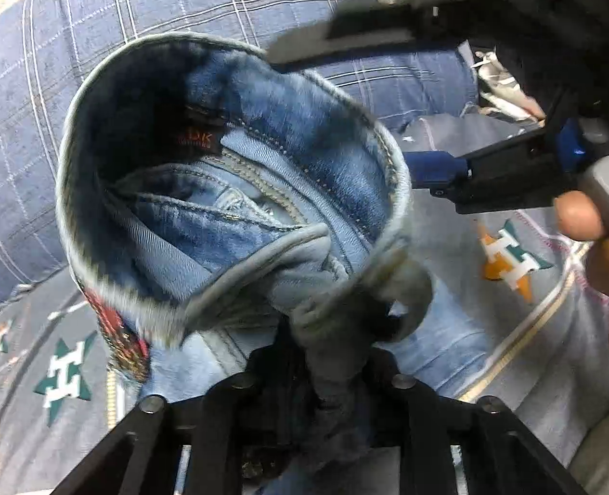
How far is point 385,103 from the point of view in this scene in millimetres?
446

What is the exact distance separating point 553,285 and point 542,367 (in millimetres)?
98

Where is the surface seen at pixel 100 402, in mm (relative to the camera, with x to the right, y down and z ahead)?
(-168, 123, 175)

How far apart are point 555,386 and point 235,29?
532 mm

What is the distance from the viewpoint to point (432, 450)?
5.0 cm

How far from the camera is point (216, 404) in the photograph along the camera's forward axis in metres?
0.068

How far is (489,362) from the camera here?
181mm

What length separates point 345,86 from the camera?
405mm

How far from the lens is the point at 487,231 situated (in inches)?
10.89

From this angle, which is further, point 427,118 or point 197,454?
point 427,118

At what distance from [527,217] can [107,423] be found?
47.5cm

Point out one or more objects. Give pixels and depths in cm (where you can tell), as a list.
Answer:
- checked blue pillow [83, 61]
- grey bedspread [540, 350]: 18.2 cm

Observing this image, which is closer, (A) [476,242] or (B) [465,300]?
(B) [465,300]

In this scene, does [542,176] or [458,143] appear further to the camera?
[458,143]

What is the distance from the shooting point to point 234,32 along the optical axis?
0.317 meters

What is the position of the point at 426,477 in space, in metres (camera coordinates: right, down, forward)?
(0.024, 0.046, 0.043)

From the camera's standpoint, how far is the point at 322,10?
0.345m

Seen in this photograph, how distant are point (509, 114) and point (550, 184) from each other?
56.0 centimetres
